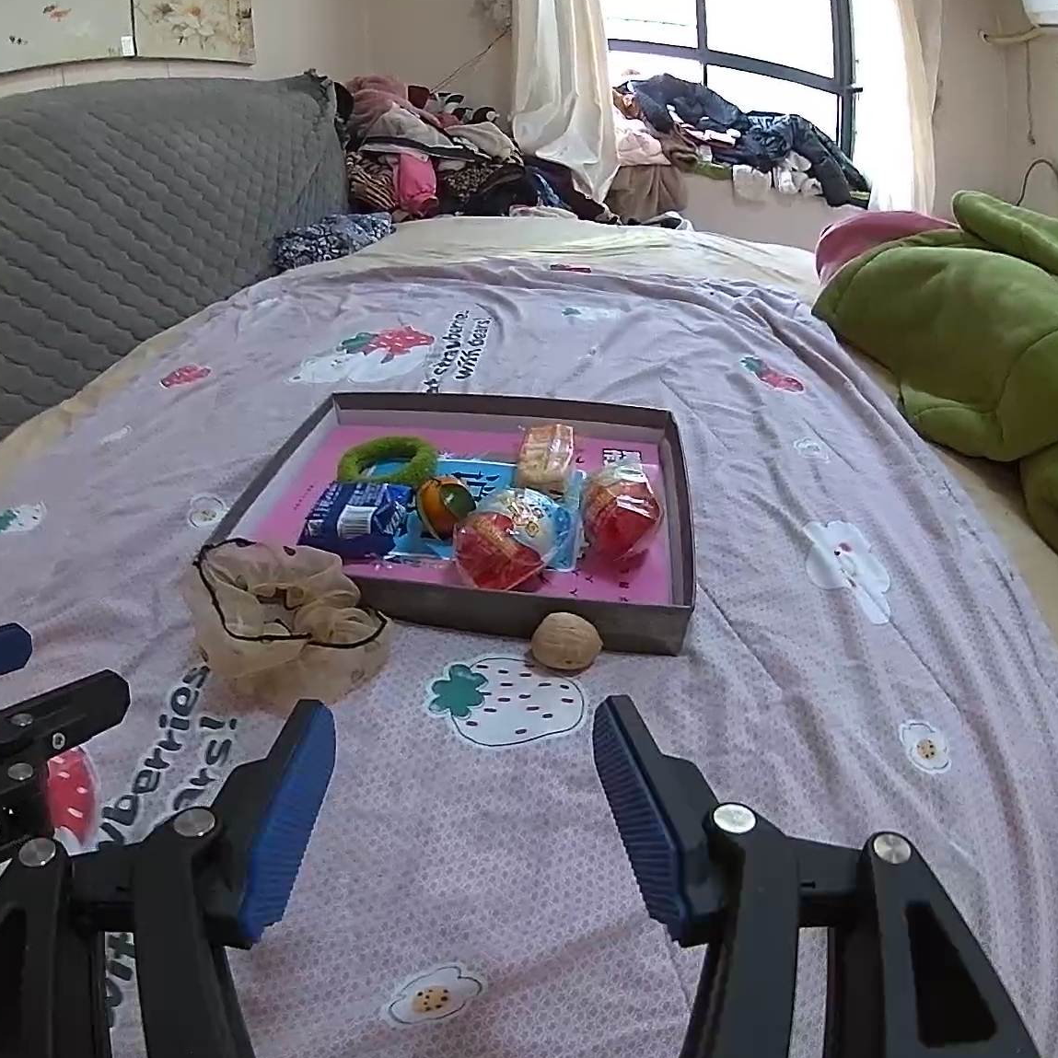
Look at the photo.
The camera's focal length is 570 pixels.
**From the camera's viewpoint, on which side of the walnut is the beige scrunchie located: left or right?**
left

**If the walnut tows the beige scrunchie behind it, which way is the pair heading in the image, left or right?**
right

